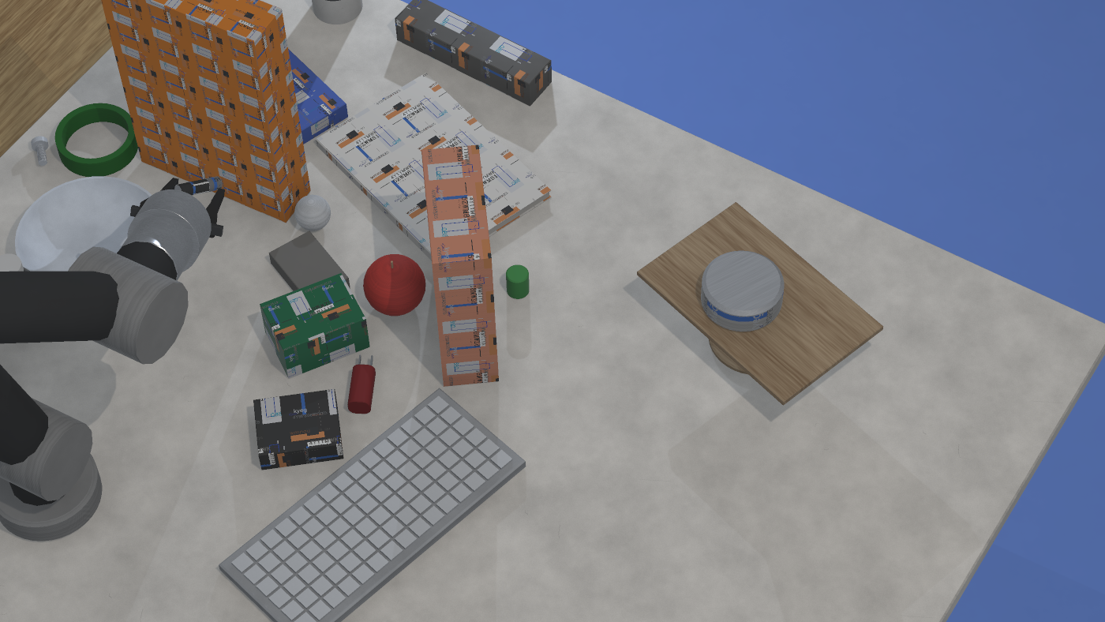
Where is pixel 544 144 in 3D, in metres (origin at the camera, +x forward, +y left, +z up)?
(2.571, 0.010, 0.191)

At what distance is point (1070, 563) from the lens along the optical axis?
296.1 centimetres

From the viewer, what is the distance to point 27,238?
246.8cm

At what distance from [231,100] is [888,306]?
2.422ft

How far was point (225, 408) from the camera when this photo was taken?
7.745 ft

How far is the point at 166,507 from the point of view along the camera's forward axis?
228.9 centimetres

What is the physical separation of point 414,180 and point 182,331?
315mm

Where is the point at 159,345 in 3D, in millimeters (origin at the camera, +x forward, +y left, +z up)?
(2104, 368, -32)

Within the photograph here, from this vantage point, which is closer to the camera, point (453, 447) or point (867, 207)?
point (453, 447)

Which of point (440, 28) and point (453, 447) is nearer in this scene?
point (453, 447)

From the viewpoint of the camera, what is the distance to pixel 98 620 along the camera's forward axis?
87.13 inches

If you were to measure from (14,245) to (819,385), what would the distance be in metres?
0.903

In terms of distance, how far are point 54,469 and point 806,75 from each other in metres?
1.649

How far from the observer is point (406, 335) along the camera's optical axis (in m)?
2.413

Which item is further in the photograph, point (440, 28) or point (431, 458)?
point (440, 28)

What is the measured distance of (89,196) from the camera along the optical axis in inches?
98.78

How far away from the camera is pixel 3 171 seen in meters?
2.559

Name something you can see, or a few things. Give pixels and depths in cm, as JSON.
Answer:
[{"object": "box", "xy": [315, 325], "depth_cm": 235.7}]
